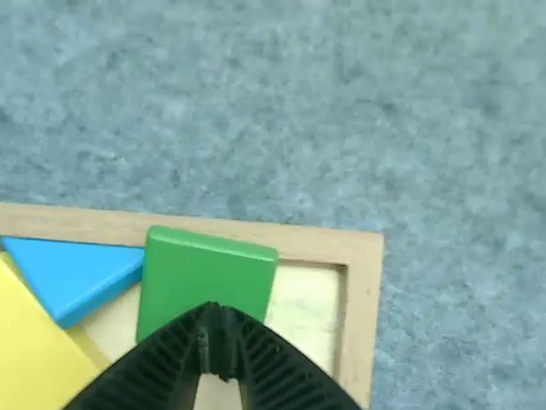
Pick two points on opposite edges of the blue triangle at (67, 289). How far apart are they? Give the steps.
Physical size ≈ 2.5 cm
Endpoints: (65, 328), (71, 242)
Size in the image = √((71 − 65)² + (328 − 242)²) = 86 px
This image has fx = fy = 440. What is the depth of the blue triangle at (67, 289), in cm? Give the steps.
Distance from the camera = focal length × physical size ÷ size in the image = 440 × 2.5 ÷ 86 = 12.8 cm
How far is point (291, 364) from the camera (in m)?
0.100
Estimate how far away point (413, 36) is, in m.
0.125
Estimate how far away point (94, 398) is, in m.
0.088
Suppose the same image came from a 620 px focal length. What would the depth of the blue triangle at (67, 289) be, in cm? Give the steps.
Distance from the camera = focal length × physical size ÷ size in the image = 620 × 2.5 ÷ 86 = 18.0 cm
